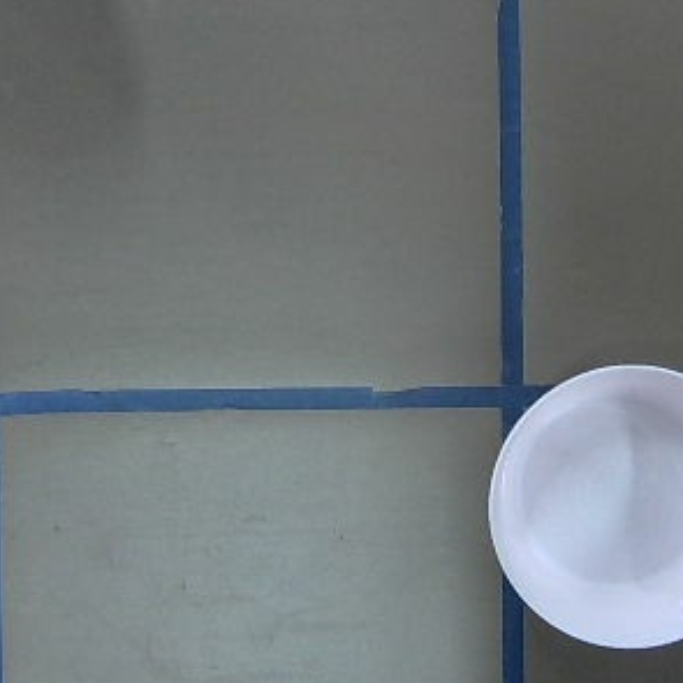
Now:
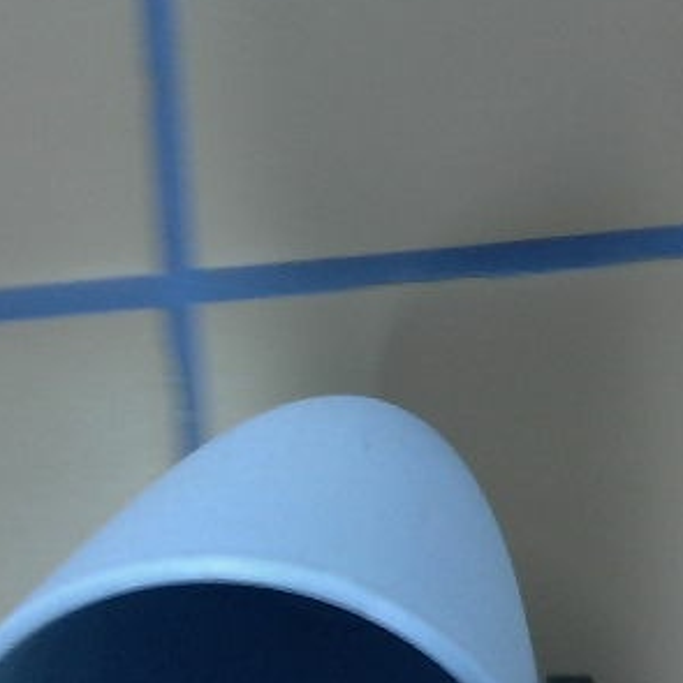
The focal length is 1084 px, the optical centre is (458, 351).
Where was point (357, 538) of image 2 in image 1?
out of view
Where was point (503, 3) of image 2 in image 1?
out of view
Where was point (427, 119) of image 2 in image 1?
out of view
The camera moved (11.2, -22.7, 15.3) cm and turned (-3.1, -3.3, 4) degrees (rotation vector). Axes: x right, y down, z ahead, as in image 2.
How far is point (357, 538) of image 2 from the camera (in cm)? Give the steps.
Match in image 1: out of view, so can't triangulate
Depth ~ 15.1 cm
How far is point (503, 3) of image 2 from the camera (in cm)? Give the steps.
Match in image 1: out of view, so can't triangulate
Depth ~ 30.9 cm
